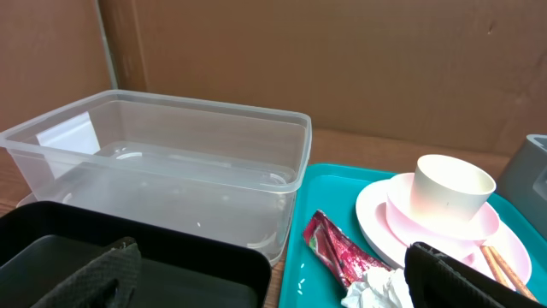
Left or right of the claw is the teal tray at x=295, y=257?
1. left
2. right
2
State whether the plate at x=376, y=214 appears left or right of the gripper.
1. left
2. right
2
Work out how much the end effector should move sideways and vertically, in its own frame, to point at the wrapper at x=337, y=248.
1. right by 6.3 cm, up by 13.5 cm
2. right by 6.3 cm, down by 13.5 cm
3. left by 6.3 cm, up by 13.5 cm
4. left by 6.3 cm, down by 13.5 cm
2
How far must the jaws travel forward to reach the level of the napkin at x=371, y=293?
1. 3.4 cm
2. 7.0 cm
2
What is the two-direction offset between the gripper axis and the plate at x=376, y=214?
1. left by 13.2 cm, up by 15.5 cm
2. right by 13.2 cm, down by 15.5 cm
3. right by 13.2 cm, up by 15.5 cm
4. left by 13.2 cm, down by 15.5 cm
2
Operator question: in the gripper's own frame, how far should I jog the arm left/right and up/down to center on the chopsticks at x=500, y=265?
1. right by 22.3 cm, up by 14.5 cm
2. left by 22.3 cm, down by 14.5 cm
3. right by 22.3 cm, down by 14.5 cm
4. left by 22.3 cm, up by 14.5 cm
3
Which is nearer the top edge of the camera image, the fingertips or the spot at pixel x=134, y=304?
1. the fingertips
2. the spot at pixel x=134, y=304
1
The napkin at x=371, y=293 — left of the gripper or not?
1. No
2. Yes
1
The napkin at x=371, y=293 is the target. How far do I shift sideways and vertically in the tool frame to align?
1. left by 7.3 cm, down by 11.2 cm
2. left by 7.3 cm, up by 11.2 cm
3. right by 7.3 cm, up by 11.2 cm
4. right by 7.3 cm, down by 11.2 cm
4
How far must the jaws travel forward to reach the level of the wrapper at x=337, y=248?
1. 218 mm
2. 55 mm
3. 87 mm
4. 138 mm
4
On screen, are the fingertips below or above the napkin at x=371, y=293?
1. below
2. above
2
